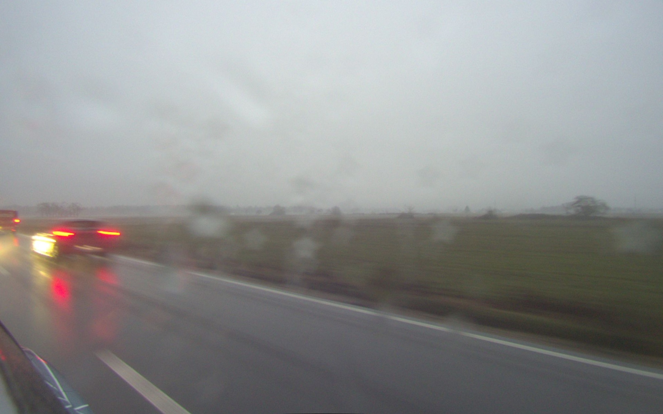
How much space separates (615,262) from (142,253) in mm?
20650

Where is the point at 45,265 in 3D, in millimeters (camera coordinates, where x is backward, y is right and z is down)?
(-10605, -8633, 1793)

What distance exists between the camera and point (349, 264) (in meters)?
17.5

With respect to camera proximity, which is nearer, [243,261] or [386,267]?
[386,267]

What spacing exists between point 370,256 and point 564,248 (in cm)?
1615

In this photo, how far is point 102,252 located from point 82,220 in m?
1.00

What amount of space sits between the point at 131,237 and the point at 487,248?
2309 centimetres

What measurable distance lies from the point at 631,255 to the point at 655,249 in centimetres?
581

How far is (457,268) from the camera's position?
15592 millimetres

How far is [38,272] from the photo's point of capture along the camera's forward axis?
9168mm

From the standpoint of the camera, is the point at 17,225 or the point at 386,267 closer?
the point at 386,267

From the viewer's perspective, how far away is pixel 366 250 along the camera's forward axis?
23507 millimetres

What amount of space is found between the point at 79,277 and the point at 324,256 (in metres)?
13.6

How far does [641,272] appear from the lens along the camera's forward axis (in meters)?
14.0

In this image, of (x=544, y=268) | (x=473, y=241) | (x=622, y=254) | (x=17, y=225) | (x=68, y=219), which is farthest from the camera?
(x=473, y=241)

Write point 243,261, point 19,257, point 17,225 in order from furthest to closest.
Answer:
point 17,225 → point 243,261 → point 19,257

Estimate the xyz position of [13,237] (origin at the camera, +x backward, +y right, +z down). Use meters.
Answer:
(-25.83, -23.44, 2.33)

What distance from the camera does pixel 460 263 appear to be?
659 inches

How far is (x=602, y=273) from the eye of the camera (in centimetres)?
1371

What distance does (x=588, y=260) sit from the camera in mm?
17893

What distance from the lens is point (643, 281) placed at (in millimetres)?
12053

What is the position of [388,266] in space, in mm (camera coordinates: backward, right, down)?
(-16735, 3006, 2875)

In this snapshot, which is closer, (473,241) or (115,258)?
(115,258)
